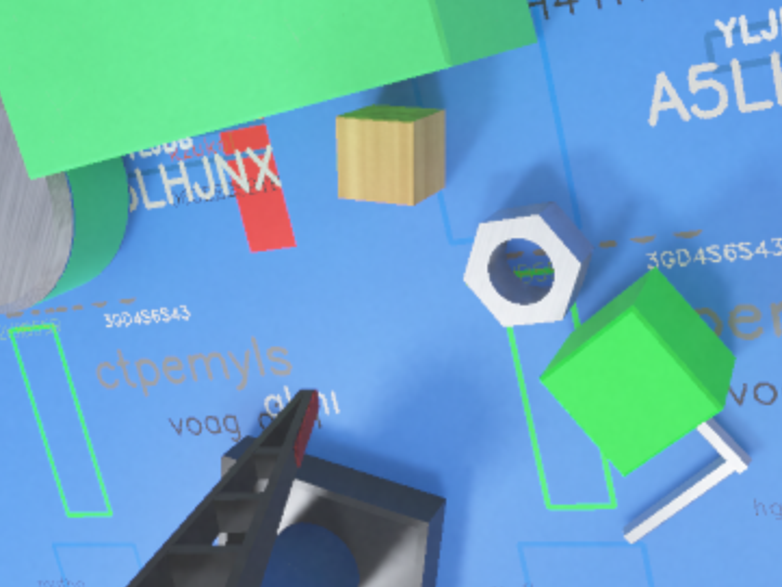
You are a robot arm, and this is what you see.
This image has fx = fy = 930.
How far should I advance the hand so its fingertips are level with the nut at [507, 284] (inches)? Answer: Around 3.3 in.
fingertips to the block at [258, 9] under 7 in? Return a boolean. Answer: True
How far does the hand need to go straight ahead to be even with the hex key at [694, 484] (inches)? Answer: Around 2.4 in.
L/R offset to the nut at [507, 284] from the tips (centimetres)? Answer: Left 1.1 cm.
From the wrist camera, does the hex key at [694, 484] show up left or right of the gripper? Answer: Right.
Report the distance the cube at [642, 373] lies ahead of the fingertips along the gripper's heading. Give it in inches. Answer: Around 1.7 in.
